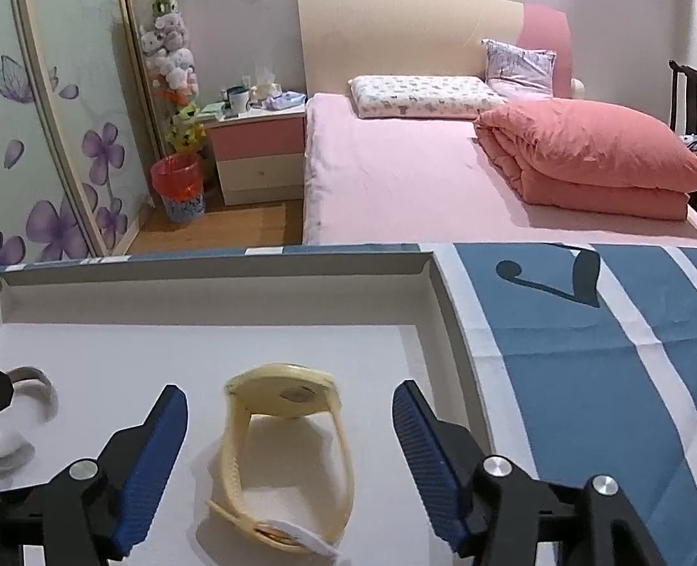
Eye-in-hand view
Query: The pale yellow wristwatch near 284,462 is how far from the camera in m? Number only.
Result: 0.162
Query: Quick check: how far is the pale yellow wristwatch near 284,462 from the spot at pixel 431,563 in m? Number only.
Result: 0.079
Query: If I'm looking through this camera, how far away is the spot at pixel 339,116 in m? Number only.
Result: 1.569
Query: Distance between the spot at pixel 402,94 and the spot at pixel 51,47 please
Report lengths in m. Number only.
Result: 1.429
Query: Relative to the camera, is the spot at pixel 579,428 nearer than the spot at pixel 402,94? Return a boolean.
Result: true
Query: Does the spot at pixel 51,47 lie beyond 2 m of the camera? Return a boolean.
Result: false
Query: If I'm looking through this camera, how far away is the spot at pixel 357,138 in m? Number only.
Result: 1.350
